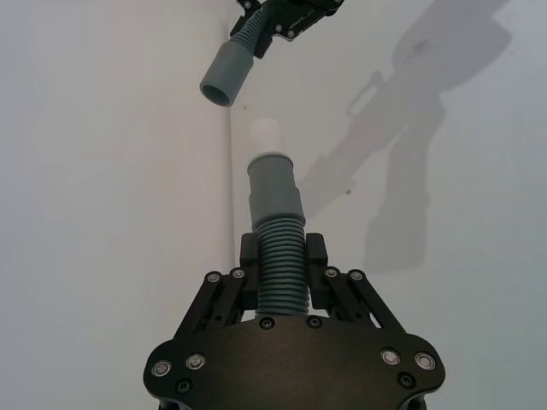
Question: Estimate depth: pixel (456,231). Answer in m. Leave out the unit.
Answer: 0.292

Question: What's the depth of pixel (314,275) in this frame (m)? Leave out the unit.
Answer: 0.148

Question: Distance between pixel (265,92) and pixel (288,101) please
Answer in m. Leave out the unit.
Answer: 0.060

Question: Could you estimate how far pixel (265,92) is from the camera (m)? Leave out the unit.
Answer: 0.531

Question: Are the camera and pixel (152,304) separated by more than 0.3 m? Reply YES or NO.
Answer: YES

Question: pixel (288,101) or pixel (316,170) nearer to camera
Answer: pixel (316,170)

